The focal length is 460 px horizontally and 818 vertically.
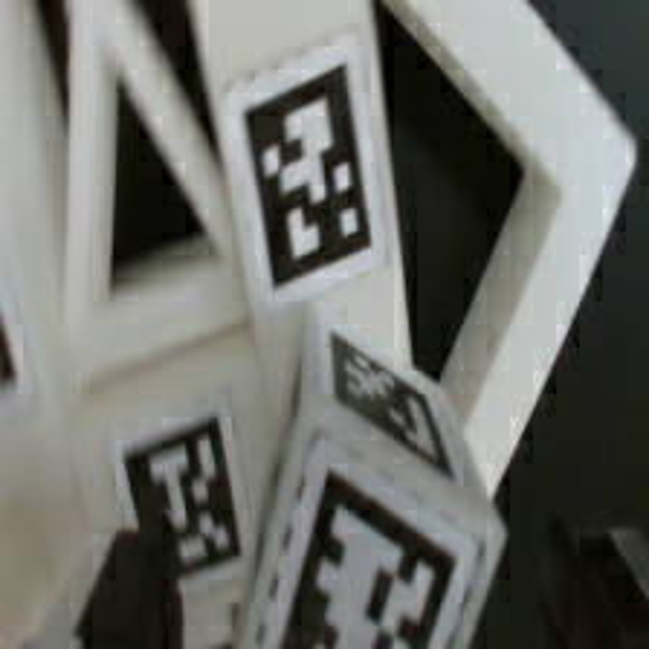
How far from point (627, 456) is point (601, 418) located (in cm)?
1.9

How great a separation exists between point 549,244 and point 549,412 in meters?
0.063

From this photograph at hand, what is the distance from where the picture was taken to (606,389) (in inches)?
8.30

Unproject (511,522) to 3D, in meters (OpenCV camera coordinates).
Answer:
(0.087, 0.055, 0.220)

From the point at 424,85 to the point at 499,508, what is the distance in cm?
11.7

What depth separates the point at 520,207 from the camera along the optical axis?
18.6cm

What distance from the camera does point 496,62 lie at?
153mm

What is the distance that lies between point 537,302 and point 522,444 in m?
0.058

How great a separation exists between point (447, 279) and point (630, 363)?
0.297 feet

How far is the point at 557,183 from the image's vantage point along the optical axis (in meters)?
0.163

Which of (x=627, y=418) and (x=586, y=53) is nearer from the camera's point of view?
(x=586, y=53)

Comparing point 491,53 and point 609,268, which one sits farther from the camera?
point 609,268

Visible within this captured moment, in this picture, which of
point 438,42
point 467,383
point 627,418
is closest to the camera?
point 438,42

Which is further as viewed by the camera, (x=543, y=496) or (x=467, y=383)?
(x=543, y=496)

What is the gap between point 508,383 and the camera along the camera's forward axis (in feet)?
0.570

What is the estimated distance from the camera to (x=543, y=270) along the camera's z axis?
167 mm

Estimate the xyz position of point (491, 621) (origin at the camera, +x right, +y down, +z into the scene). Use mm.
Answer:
(81, 85, 230)

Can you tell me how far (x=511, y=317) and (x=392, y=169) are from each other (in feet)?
0.184

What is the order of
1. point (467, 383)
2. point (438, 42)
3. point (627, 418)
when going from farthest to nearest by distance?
point (627, 418) > point (467, 383) > point (438, 42)

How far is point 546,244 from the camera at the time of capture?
166 millimetres

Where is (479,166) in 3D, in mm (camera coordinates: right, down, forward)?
(62, -35, 188)

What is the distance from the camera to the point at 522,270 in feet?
0.569

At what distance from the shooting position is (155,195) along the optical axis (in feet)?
0.594
